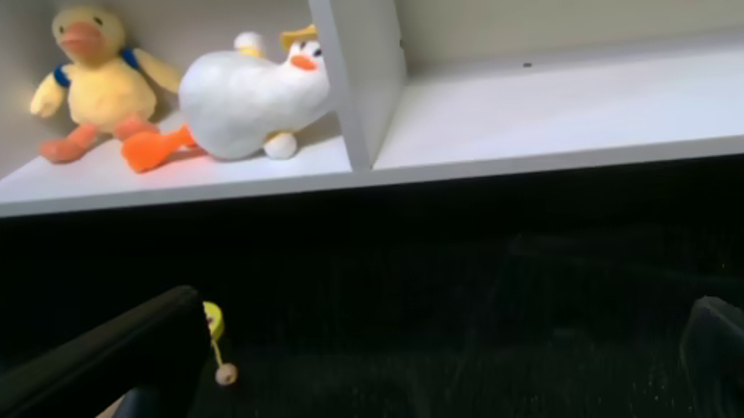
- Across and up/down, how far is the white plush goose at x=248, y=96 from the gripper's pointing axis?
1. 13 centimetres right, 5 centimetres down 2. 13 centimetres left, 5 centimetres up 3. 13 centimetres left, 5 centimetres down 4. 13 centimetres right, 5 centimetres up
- 3.
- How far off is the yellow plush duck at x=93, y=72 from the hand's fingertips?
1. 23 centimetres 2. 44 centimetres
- 2.
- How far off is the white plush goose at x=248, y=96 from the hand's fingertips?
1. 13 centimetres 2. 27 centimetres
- 2.
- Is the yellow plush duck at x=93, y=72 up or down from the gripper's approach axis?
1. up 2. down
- 2.
